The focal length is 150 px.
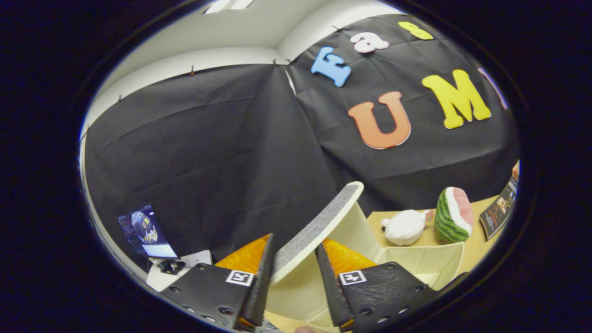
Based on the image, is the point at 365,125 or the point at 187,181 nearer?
the point at 187,181

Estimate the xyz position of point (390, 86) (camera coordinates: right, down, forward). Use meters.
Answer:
(0.485, -0.511, 0.568)

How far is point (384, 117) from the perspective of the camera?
665 mm

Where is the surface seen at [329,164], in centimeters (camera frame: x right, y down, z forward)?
(19.3, -2.9, 97.7)

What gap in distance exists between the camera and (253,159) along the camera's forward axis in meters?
0.82

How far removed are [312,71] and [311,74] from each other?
1.29 inches

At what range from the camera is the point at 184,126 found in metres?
0.62

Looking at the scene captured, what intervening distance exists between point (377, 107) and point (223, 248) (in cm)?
133.0

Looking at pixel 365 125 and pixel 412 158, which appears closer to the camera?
pixel 412 158

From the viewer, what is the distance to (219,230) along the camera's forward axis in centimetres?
70.3

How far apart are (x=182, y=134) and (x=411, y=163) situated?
1.24 meters

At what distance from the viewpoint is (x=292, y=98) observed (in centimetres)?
97.5

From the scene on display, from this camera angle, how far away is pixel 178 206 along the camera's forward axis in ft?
1.95

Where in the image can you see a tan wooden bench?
[476, 249]

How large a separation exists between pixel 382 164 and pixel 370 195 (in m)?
0.25

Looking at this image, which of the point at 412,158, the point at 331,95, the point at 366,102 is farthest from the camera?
the point at 331,95

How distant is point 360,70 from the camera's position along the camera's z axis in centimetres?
64.5

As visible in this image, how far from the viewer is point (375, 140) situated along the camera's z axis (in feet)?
2.44

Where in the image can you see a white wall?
(222, 50)
